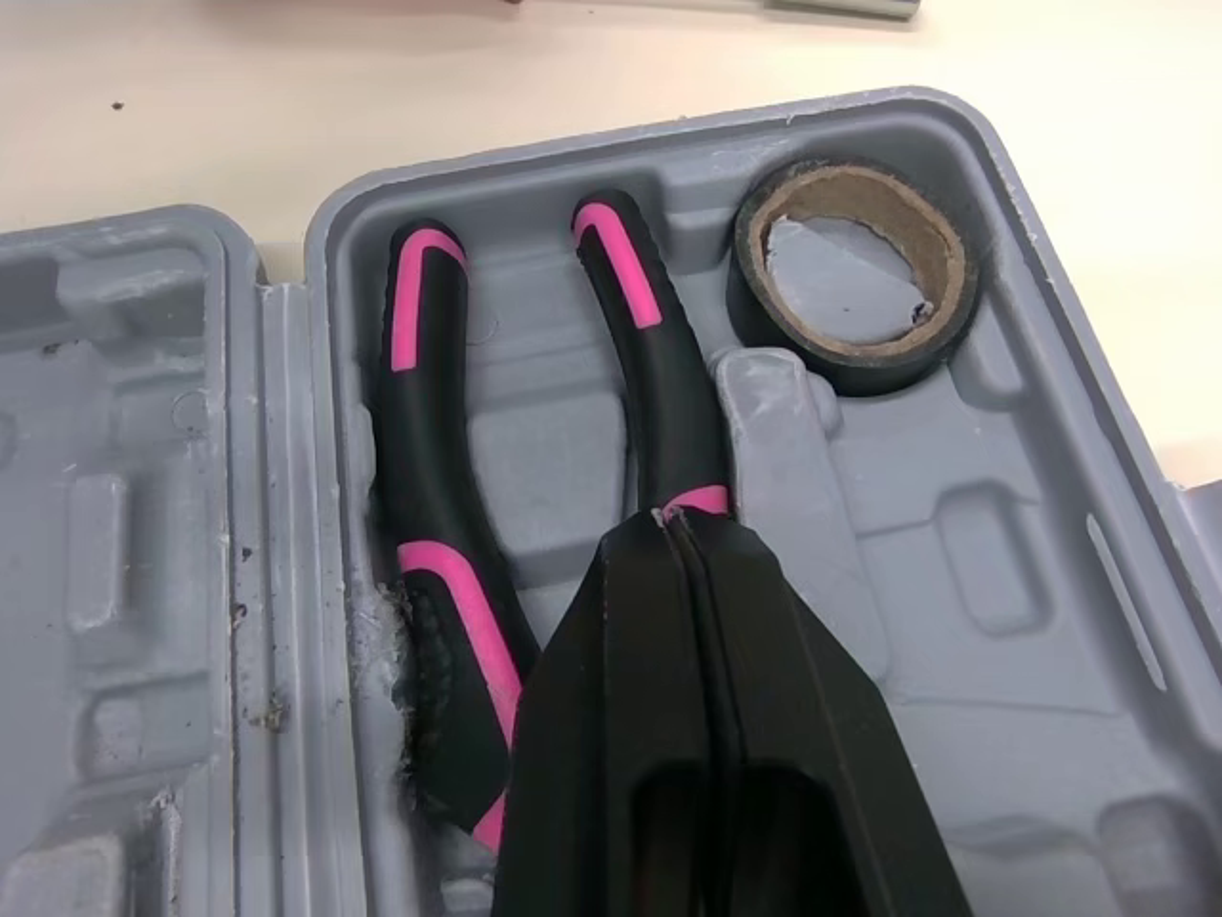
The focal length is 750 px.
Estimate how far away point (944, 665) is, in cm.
10.6
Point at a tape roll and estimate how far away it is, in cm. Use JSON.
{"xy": [860, 191], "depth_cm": 12.7}
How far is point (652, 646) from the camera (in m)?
0.065
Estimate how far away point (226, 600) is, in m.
0.099
